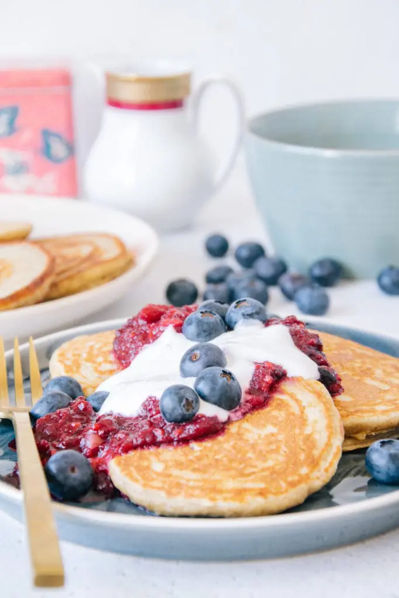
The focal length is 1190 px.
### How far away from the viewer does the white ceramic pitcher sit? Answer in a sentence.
Judging by eye, the white ceramic pitcher is 748 millimeters from the camera.

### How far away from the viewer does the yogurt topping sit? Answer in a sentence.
Judging by eye, the yogurt topping is 449 millimeters from the camera.

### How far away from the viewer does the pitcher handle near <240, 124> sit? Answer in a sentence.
Judging by eye, the pitcher handle near <240, 124> is 790 millimeters from the camera.

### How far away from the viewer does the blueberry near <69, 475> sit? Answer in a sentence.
Judging by eye, the blueberry near <69, 475> is 390 millimeters from the camera.

